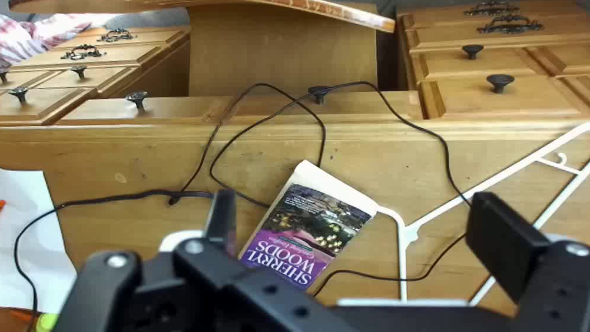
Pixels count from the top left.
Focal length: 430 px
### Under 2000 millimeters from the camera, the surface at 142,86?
yes

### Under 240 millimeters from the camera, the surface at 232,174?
no

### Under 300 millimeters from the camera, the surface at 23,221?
no

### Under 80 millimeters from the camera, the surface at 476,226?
no

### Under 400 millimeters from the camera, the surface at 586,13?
no

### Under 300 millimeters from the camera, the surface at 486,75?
no

